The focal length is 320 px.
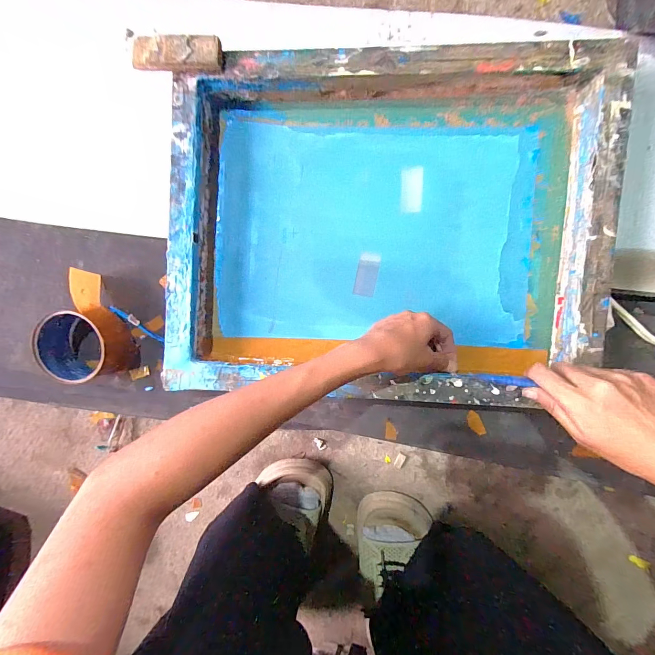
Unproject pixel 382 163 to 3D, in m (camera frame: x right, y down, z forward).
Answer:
(0.062, -0.186, 0.369)

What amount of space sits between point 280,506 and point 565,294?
42.2cm

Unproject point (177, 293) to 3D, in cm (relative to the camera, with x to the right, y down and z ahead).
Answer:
(-16.4, -3.7, 35.4)

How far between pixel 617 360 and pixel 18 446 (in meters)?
0.831

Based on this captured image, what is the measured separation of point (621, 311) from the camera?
349mm

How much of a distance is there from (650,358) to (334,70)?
459 millimetres

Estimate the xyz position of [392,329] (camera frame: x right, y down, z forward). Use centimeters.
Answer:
(6.0, 0.2, 30.0)

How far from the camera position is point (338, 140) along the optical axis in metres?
0.371

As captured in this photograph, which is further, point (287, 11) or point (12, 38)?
point (12, 38)

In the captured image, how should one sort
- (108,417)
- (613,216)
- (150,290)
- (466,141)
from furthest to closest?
(108,417) → (150,290) → (466,141) → (613,216)

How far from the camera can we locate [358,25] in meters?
0.361

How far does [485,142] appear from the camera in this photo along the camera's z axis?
1.173ft

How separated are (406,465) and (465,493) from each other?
8.8cm

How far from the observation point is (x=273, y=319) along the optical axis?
1.261ft

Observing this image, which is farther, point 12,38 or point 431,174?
point 12,38

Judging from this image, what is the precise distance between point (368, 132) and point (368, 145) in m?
0.015

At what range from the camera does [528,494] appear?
45.0cm

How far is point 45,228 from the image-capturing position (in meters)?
0.392

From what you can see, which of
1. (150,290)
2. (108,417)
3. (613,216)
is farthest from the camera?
(108,417)

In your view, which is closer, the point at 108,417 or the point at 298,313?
the point at 298,313

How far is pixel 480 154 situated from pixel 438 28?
0.475 ft

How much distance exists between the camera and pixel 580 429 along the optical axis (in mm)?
264

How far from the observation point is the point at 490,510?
45.5 centimetres
